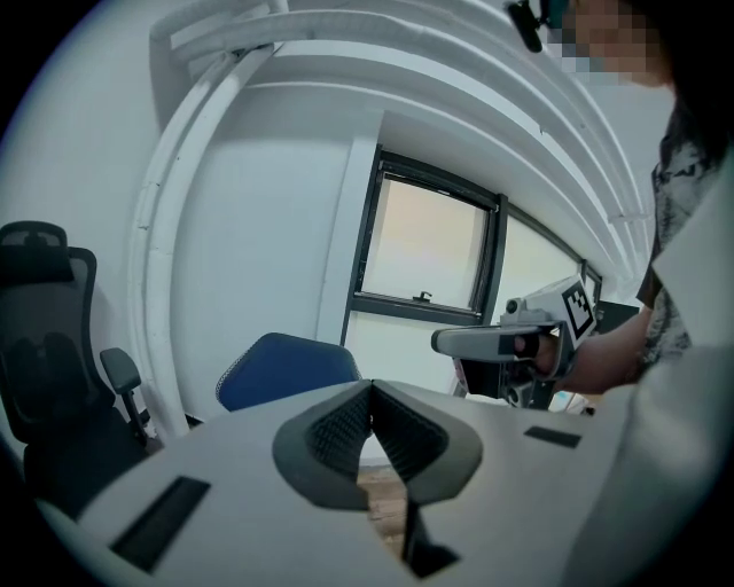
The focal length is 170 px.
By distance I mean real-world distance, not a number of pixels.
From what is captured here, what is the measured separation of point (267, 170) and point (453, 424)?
86.4 centimetres

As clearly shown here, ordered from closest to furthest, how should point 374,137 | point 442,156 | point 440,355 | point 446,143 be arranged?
point 374,137 → point 446,143 → point 442,156 → point 440,355

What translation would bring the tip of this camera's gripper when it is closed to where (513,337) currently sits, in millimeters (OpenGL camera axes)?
(123, 14, -17)

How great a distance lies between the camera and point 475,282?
108.5cm

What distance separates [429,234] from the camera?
1.015m

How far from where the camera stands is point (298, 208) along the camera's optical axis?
1.935 feet

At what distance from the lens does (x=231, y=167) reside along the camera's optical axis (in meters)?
0.526

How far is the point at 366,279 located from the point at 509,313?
2.788 feet

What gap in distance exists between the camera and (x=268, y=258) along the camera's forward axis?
0.598 metres

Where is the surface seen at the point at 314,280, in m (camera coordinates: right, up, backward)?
(-0.198, 0.051, -0.629)

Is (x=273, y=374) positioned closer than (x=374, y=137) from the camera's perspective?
Yes

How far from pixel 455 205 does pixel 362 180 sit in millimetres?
753

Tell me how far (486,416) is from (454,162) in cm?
120.2

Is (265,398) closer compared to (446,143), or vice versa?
(265,398)

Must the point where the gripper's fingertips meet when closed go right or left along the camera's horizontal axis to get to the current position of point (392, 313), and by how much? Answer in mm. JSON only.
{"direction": "right", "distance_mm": 133}

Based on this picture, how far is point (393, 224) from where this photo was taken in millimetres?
982

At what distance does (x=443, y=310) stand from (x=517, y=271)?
0.782 metres

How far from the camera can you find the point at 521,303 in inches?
6.73

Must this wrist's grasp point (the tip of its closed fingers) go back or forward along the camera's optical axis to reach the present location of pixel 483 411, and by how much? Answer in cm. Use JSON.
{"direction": "back", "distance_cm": 5.0}

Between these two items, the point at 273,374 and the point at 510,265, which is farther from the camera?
the point at 510,265

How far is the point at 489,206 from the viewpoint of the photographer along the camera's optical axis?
94.7 cm

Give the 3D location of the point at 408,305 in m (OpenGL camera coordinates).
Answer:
(0.237, -0.068, -0.984)

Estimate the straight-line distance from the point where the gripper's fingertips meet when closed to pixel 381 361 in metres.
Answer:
1.014

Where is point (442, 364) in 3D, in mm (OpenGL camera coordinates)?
(518, -491, -1107)

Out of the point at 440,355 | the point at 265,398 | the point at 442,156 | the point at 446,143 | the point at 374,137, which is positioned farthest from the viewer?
the point at 440,355

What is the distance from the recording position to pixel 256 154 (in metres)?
0.535

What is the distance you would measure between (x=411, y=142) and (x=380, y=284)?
824 mm
